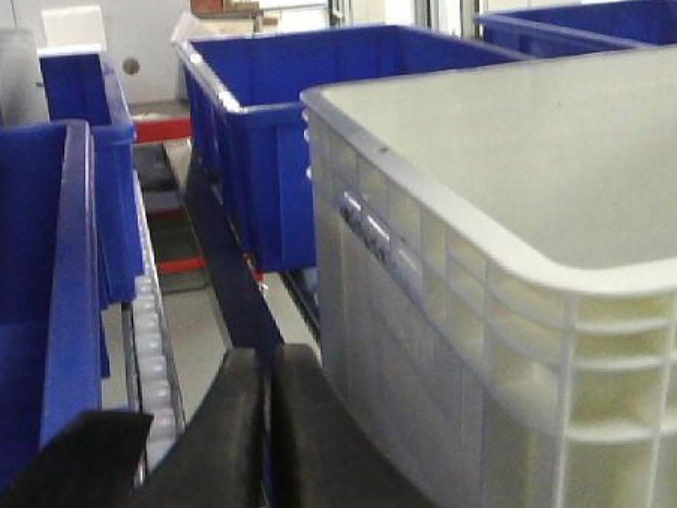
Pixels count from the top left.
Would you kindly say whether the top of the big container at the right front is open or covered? Open at the top
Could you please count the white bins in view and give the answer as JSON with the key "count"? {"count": 1}
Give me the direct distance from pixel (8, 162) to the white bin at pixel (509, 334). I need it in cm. Roughly 55.1 cm.
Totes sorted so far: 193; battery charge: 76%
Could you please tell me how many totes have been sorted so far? 193 totes
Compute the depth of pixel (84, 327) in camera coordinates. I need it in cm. Roughly 28.8 cm.
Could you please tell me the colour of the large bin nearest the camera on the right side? The large bin nearest the camera on the right is white.
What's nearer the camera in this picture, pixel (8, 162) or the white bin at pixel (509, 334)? The white bin at pixel (509, 334).
